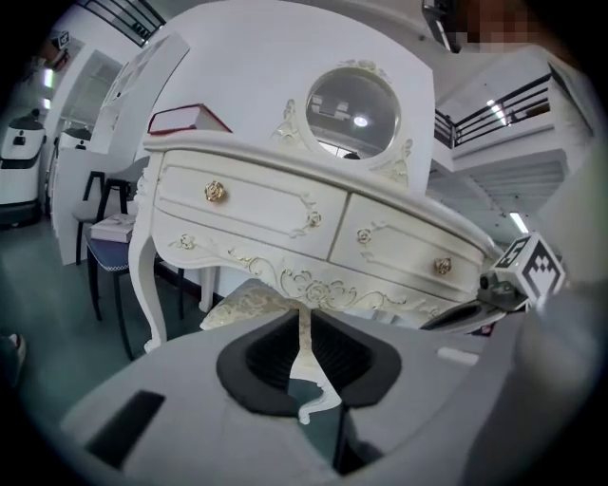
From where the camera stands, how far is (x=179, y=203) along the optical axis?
21.4 centimetres

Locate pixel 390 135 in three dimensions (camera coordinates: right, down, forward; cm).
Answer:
(41.8, -50.3, 54.1)

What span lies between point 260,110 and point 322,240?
739 millimetres

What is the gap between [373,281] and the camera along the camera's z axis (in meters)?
0.237

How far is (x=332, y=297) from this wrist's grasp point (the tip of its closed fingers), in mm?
149

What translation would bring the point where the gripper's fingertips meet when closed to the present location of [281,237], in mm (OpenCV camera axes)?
(-46, -55, 124)

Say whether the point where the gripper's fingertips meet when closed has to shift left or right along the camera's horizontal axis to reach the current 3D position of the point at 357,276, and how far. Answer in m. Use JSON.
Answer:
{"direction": "right", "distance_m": 0.085}

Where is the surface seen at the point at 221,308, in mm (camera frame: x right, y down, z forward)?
(-209, 175, 311)

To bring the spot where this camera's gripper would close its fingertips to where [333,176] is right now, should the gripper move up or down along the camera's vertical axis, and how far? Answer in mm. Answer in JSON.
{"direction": "up", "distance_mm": 147}

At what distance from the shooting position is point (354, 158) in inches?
22.69

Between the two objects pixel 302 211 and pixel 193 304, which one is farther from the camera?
pixel 193 304

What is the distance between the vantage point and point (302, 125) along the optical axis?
1.755 ft

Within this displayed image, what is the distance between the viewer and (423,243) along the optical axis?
21.8 centimetres

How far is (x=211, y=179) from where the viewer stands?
0.689ft

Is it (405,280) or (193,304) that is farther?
(193,304)

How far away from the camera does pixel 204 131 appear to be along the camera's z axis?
18.1 cm

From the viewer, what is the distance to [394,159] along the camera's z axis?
1.786 feet

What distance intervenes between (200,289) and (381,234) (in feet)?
3.157

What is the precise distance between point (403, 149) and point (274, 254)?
29.57 inches

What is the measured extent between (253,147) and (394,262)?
0.303 m

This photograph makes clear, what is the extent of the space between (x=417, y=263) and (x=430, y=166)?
27.90 inches

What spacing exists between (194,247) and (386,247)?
13.70 inches

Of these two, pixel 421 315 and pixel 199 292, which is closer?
pixel 421 315

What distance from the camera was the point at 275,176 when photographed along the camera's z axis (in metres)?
0.213

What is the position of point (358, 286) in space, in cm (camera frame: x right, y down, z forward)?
(9.6, 8.5, 24.0)
